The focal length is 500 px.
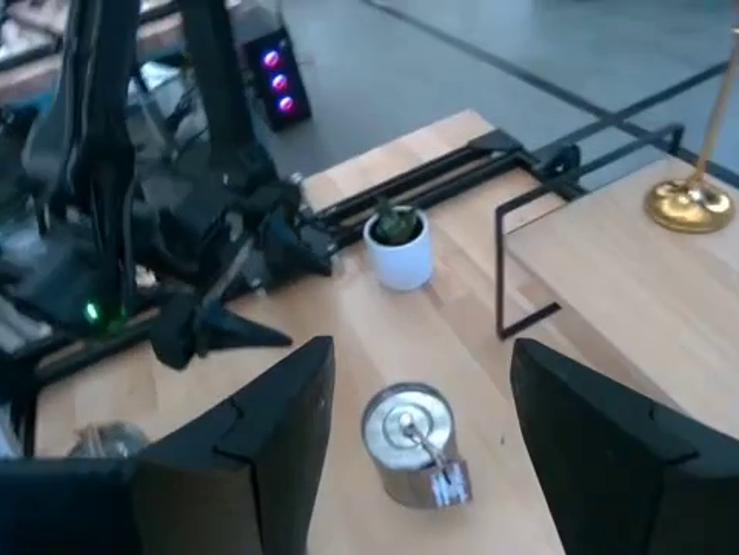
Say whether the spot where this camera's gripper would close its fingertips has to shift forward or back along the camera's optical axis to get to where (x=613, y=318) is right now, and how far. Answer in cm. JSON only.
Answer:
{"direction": "forward", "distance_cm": 24.9}

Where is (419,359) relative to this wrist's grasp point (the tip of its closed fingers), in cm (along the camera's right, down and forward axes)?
(4.1, 7.2, 43.3)

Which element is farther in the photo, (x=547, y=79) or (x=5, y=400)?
(x=547, y=79)

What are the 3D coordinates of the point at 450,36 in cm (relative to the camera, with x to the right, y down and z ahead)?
(51.9, -154.4, 315.6)

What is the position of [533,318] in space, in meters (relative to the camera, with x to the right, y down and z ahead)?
(0.182, 0.045, 0.547)

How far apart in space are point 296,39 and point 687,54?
249.6 centimetres

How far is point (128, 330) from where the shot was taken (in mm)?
641

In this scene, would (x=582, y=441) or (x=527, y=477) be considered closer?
(x=582, y=441)

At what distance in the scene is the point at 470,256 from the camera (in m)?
0.63

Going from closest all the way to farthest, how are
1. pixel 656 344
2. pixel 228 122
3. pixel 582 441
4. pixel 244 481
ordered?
pixel 244 481 < pixel 582 441 < pixel 656 344 < pixel 228 122

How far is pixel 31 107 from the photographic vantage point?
1.65m

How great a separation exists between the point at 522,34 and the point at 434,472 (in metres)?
3.18

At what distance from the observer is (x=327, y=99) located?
2.88m

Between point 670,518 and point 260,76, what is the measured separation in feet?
8.91

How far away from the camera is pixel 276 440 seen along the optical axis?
66 mm

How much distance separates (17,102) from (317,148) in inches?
50.78

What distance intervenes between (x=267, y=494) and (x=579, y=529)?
0.05m

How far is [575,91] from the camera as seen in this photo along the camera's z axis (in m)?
2.42

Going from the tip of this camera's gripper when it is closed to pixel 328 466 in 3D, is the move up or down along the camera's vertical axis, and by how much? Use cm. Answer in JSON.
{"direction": "down", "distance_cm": 16.4}

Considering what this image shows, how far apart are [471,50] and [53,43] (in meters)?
2.21

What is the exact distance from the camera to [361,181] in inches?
30.87

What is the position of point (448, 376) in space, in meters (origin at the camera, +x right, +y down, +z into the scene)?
(0.083, 0.104, 0.521)

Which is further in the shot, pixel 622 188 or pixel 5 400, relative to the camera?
pixel 5 400

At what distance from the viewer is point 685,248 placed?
38.8 centimetres

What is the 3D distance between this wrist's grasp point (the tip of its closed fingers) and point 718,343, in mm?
314

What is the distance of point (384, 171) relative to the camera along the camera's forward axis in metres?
0.79

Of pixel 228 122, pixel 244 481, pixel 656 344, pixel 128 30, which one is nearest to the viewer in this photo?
pixel 244 481
